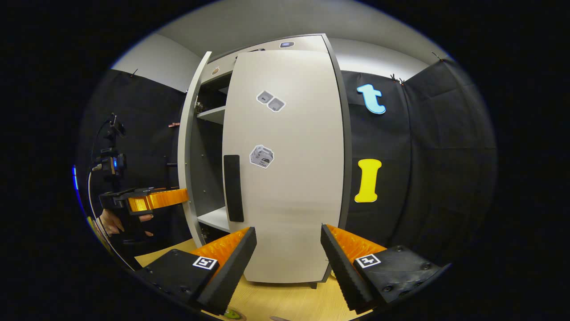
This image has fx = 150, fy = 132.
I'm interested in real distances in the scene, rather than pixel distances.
- point 271,104 distance from point 188,199: 17.4 inches.
- point 295,178 distance from viewpoint: 10.9 inches.
- point 331,113 distance from point 208,232: 25.7 inches.
- estimated depth of point 208,232: 18.9 inches.
- line length point 297,158 to point 295,178: 1.7 inches.
- point 297,158 camera distance: 10.8 inches.
